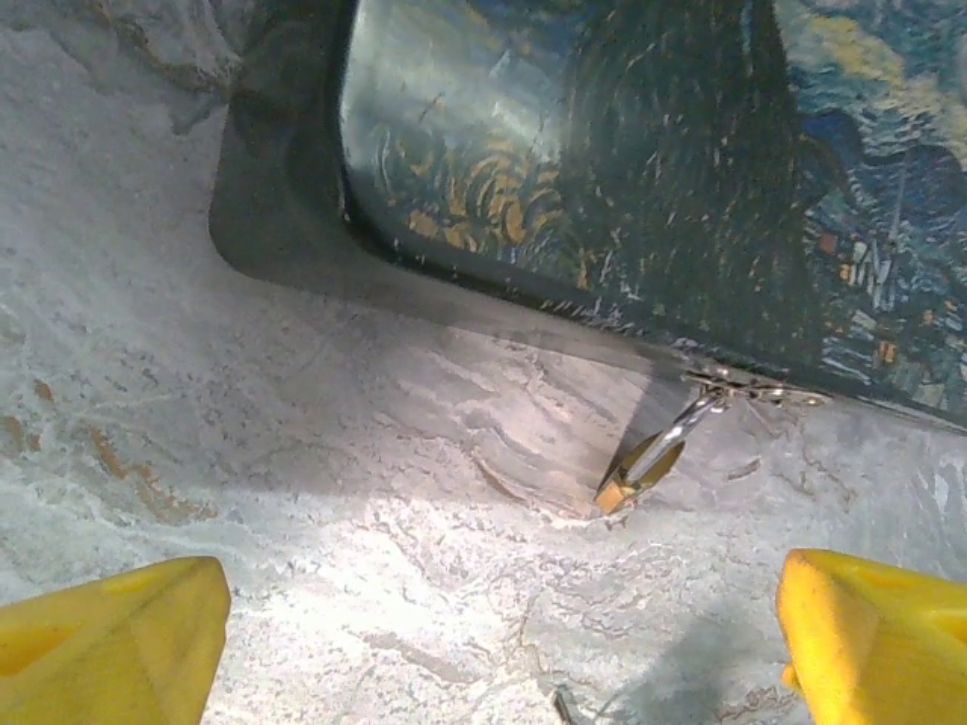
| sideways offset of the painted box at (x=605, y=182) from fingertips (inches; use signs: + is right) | +0.6 |
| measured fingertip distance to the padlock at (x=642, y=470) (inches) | 3.8 |
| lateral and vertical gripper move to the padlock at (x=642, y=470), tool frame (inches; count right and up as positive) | +1.7, -1.4 |
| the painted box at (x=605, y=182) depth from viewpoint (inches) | 3.5 |
